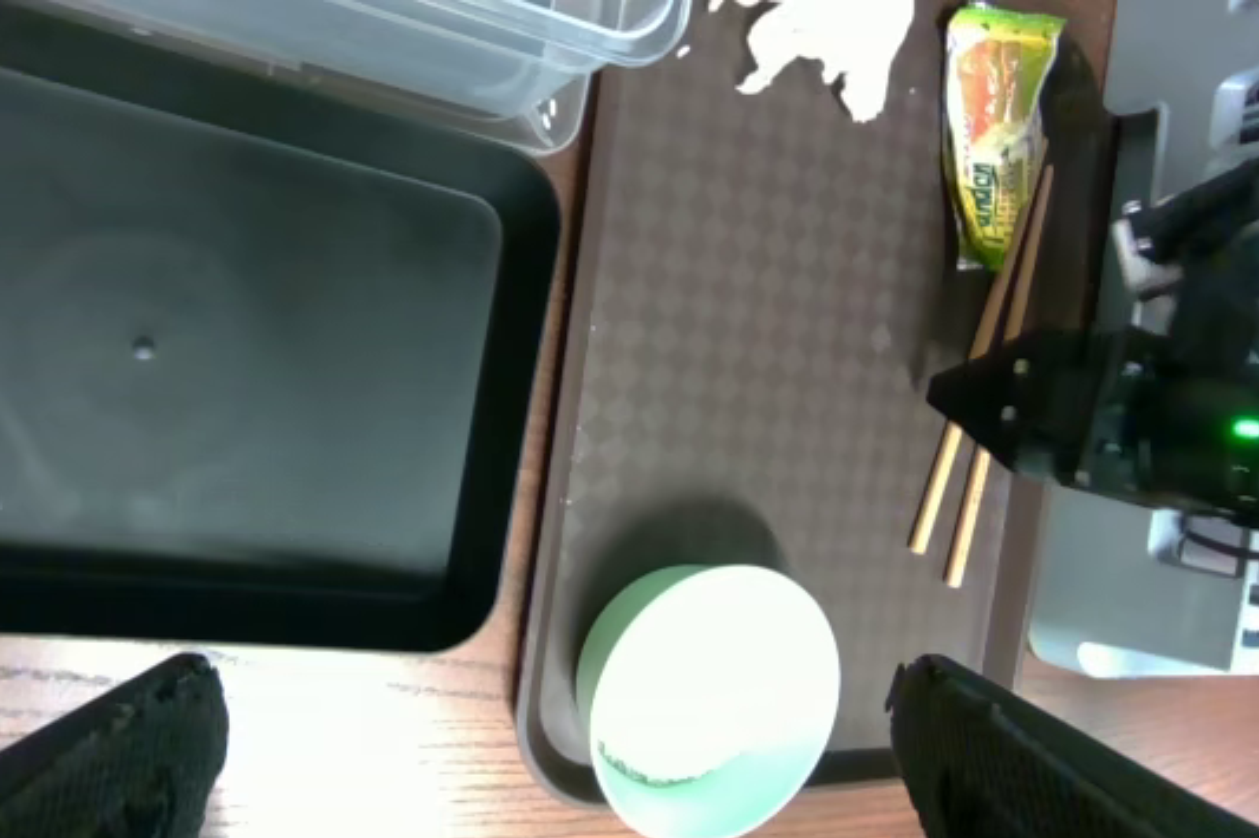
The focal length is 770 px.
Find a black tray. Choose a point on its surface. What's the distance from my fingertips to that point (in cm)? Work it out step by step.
Where the fingertips would meet: pixel (549, 696), depth ≈ 9.5 cm
Black tray: pixel (175, 279), depth ≈ 27.3 cm
Ahead = object depth - fingertip depth = 27.3 - 9.5 = 17.8 cm
Right of the fingertips ≈ -13.5 cm
Down from the fingertips ≈ -8.6 cm
Distance = √(ahead² + right² + down²) = √(17.8² + (-13.5)² + (-8.6)²) = 23.9 cm
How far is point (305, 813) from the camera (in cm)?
30.3
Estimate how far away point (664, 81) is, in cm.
33.7
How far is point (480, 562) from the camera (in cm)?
30.2
